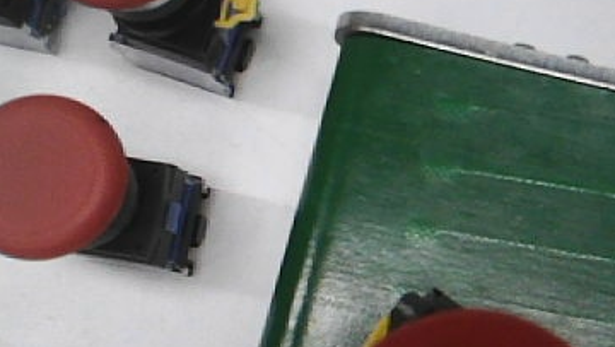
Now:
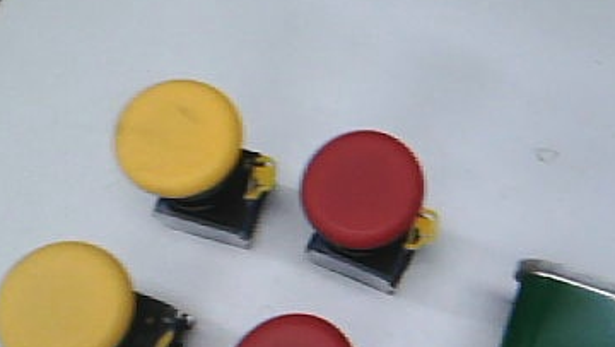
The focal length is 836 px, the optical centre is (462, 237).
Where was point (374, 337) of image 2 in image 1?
[214, 148]
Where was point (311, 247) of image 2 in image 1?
[115, 38]
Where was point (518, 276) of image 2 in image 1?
[337, 36]
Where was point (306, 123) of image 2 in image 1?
out of view
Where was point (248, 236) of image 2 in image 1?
[42, 34]
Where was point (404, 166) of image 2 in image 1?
out of view
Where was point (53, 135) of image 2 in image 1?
out of view
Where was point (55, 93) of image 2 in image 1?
out of view
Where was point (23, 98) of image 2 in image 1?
out of view
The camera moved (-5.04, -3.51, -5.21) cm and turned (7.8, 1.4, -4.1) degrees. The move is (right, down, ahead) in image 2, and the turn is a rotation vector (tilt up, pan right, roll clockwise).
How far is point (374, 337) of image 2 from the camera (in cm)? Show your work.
Match in image 1: (214, 148)
Lens distortion: small
With the camera's turn undone = (214, 148) rotated by (-7.8, -1.4, 4.1) degrees = (196, 244)
Parallax in x = 196 - 374 = -178 px
Pixels from centre = 196 - 462 = -266 px
Depth = (focal length * move right - pixels from centre * move ahead) / parallax = (836 * (-5.04) - (-266) * (-5.21)) / (-178) = (-4213.44 - 1385.86) / (-178) = -5599.3 / (-178) = 31.5 cm
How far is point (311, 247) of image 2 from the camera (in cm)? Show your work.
Match in image 1: (115, 38)
Lens distortion: small
With the camera's turn undone = (115, 38) rotated by (-7.8, -1.4, 4.1) degrees = (111, 129)
Parallax in x = 111 - 311 = -200 px
Pixels from centre = 111 - 462 = -351 px
Depth = (focal length * move right - pixels from centre * move ahead) / parallax = (836 * (-5.04) - (-351) * (-5.21)) / (-200) = (-4213.44 - 1828.71) / (-200) = -6042.15 / (-200) = 30.2 cm
